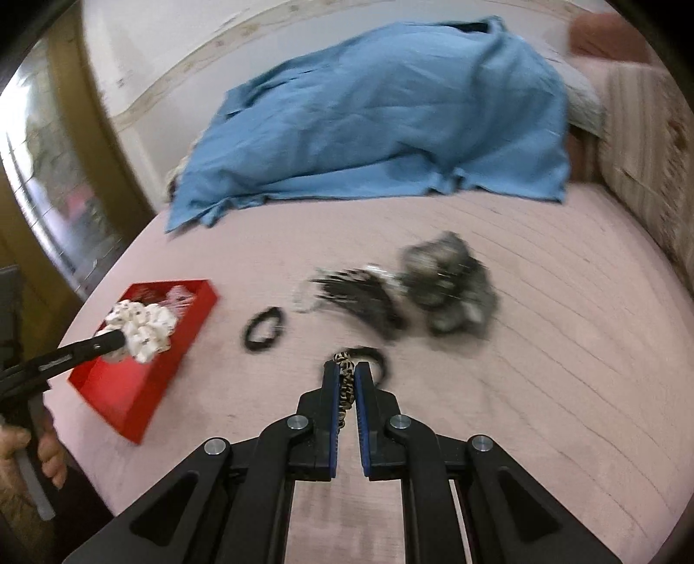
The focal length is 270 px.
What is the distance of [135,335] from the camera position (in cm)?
20.6

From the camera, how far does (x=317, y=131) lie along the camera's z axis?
453 millimetres

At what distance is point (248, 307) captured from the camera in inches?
12.77

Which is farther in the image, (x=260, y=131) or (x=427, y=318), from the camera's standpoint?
(x=260, y=131)

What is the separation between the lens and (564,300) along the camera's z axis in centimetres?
21.4

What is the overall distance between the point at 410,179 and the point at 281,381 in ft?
1.373

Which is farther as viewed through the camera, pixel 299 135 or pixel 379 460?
pixel 299 135

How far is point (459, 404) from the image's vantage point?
185 mm

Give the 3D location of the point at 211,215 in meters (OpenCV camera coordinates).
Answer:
(-0.307, -0.198, 0.551)

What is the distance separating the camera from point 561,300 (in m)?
0.216

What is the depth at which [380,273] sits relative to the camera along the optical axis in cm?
25.7

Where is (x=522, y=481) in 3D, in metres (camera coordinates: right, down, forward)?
(0.048, 0.048, 0.046)

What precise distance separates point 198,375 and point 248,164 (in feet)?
1.559

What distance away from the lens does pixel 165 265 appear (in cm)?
48.9

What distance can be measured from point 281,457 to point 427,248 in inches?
8.04

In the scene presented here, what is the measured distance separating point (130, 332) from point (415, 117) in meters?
0.532

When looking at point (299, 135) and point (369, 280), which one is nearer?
point (369, 280)

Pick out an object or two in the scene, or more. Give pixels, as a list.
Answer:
- bracelet (345, 382)
